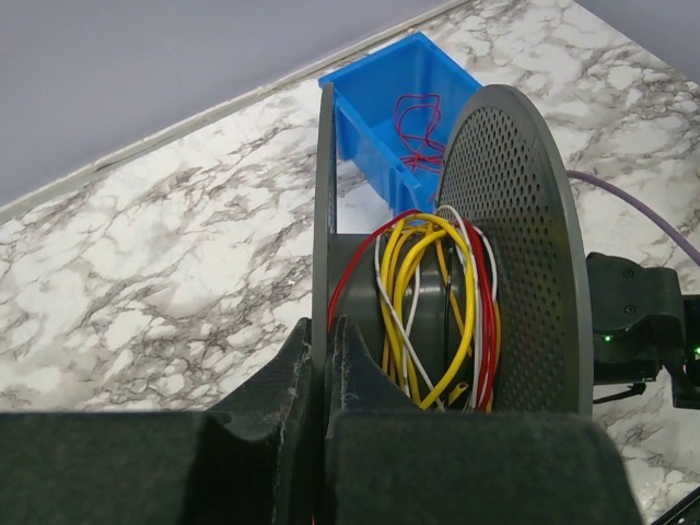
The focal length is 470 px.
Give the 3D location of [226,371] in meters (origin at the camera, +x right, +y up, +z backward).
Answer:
(-0.136, -0.120, -0.522)

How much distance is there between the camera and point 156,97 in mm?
675

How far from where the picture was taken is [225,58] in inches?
27.02

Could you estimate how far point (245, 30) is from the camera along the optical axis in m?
0.668

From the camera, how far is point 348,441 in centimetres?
3.2

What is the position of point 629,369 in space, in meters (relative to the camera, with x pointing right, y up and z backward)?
(0.200, -0.076, -0.334)

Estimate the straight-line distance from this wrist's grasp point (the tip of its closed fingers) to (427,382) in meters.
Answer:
0.040

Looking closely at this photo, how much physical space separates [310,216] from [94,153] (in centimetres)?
34.2

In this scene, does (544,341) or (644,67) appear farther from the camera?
(644,67)

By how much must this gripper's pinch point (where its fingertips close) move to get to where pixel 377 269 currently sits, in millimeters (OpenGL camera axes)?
(17, 18, -20)

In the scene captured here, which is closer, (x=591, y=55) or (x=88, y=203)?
(x=88, y=203)

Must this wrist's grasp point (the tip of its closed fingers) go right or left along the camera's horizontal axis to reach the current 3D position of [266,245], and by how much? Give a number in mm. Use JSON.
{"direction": "left", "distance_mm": 99}

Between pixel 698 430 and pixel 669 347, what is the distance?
0.224 metres

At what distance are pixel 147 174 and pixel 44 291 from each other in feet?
0.671

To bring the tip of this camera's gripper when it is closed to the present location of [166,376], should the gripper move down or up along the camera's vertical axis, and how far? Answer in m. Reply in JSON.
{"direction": "down", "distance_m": 0.107}

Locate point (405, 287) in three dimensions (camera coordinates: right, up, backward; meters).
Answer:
(0.019, -0.009, -0.167)

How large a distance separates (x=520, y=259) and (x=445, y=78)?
501 mm

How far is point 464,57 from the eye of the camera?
0.739m

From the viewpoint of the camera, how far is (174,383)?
0.520 m

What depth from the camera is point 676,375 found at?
0.330m

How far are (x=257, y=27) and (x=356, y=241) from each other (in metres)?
0.613

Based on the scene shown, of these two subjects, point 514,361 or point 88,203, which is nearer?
point 514,361

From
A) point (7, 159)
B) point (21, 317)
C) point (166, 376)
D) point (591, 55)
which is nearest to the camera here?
point (166, 376)

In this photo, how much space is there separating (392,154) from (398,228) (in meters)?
0.344

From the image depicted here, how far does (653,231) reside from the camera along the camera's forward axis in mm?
565

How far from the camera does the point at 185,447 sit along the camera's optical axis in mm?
32

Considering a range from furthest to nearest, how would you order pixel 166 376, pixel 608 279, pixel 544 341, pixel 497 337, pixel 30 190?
1. pixel 30 190
2. pixel 166 376
3. pixel 608 279
4. pixel 497 337
5. pixel 544 341
